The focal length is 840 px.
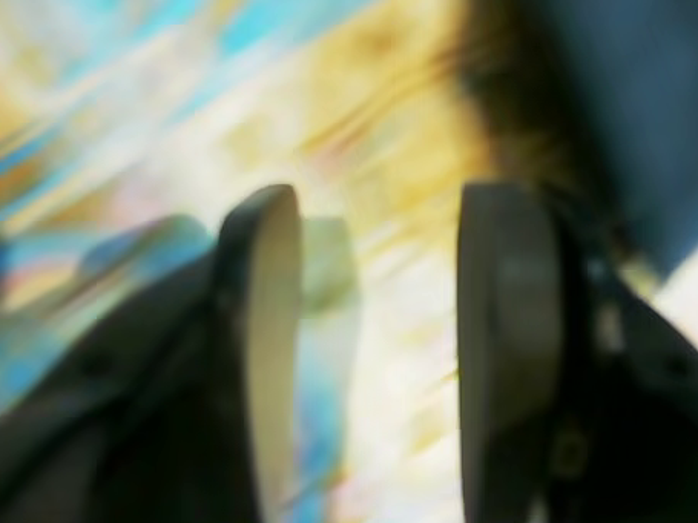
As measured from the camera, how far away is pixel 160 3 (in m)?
0.150

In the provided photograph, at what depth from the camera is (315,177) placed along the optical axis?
0.159 metres

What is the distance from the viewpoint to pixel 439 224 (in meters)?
0.166

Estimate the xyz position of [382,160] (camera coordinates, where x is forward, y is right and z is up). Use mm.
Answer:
(162, 7, 19)

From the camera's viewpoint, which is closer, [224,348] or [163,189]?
[224,348]

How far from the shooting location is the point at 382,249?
0.537 feet

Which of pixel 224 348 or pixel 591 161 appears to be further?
pixel 591 161

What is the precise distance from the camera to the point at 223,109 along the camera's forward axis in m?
0.154

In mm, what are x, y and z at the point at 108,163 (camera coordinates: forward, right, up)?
(150, -42, 17)

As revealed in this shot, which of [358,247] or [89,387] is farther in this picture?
[358,247]

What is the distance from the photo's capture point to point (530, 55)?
0.166 metres

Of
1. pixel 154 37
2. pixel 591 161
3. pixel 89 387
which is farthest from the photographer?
pixel 591 161

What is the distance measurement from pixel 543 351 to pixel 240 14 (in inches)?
3.68

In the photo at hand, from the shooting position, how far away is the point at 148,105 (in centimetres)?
15.1

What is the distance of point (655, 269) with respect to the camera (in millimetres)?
173

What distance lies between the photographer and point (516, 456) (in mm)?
93

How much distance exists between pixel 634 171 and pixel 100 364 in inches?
4.60

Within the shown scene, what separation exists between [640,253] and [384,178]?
0.057 m

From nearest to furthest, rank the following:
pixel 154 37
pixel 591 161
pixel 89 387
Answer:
pixel 89 387, pixel 154 37, pixel 591 161

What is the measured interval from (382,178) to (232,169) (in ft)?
0.094

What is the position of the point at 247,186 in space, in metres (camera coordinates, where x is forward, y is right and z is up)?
(0.156, -0.018, 0.014)

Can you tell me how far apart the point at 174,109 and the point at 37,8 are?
27mm

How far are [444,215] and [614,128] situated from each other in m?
0.038
